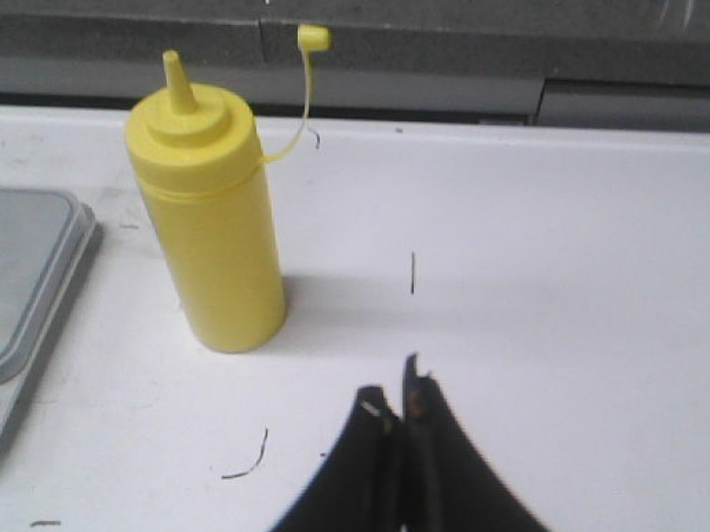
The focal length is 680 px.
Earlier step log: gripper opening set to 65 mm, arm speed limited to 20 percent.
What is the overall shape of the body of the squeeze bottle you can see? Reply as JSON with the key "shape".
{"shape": "cylindrical"}

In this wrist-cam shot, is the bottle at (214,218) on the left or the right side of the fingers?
Left

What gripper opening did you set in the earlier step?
The gripper opening was set to 65 mm.

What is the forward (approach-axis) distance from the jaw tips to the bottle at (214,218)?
21.8 cm

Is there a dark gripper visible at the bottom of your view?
Yes, a dark gripper is visible at the bottom of the view.

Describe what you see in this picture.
A yellow squeeze bottle with a pointed nozzle and a tethered cap stands on a white surface with a few dark marks, beside part of a grey tray-like object, with a dark gripper reaching in from below.

